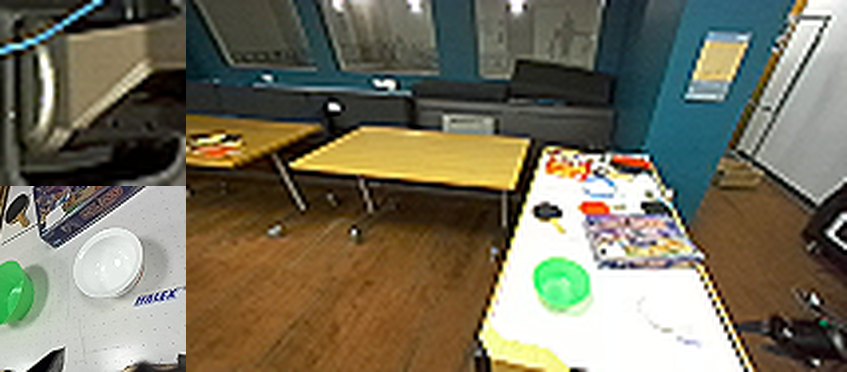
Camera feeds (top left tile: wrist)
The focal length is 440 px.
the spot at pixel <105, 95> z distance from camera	31.3 centimeters
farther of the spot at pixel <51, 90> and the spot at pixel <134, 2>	the spot at pixel <134, 2>
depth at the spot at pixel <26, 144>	38.6 centimeters
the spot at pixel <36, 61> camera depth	35.6 centimeters
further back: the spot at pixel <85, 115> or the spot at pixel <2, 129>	the spot at pixel <2, 129>
